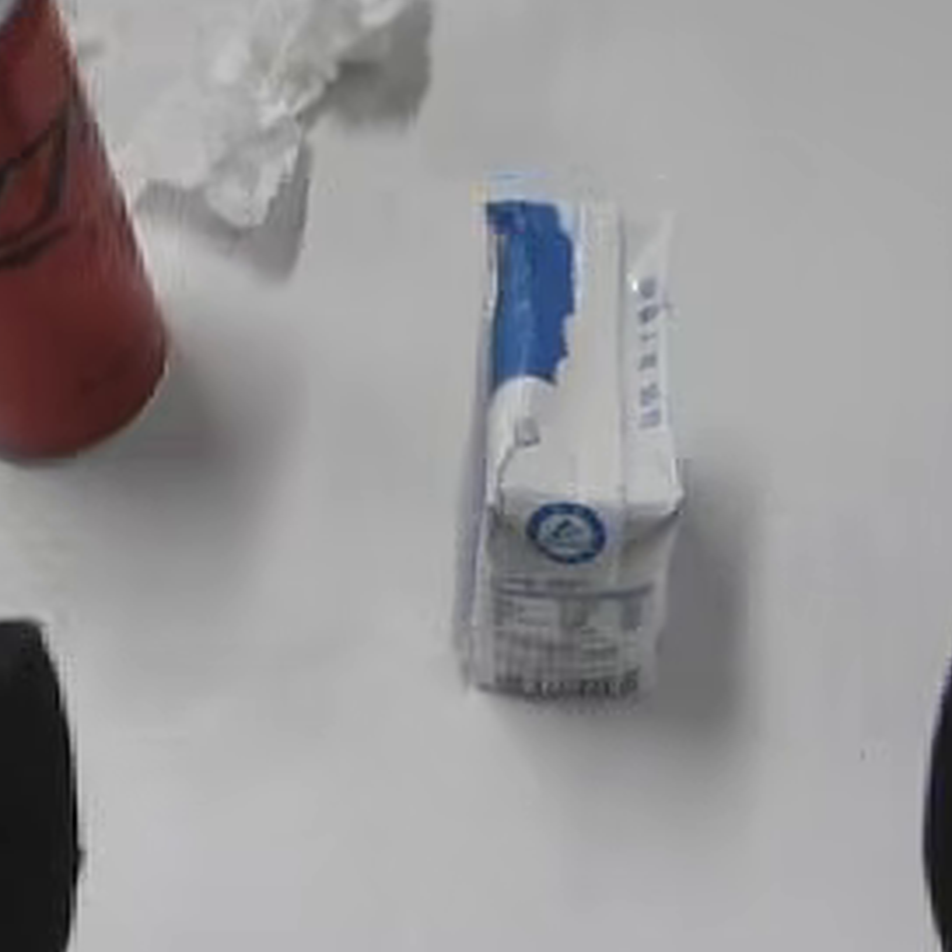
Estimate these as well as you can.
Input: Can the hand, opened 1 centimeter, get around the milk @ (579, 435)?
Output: no
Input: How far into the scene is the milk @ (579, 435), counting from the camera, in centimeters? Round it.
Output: about 29 centimeters
